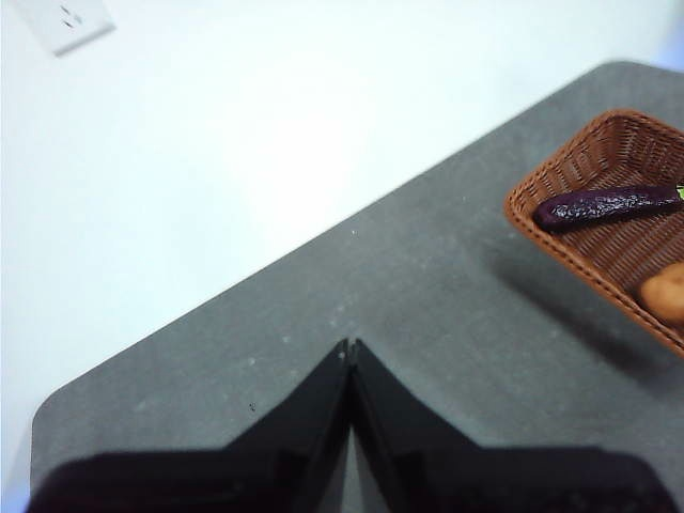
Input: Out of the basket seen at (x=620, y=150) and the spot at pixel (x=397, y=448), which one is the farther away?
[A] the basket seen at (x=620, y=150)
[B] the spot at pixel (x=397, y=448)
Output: A
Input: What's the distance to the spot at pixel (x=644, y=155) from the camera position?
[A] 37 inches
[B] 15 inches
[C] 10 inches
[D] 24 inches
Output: D
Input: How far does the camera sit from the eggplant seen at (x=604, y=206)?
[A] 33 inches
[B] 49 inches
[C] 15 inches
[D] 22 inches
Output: D
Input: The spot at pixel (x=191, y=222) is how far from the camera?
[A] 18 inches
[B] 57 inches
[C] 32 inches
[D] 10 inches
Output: C
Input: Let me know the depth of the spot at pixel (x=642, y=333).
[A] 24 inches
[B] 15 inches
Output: A
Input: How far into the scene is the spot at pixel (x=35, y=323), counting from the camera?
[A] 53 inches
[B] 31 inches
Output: B
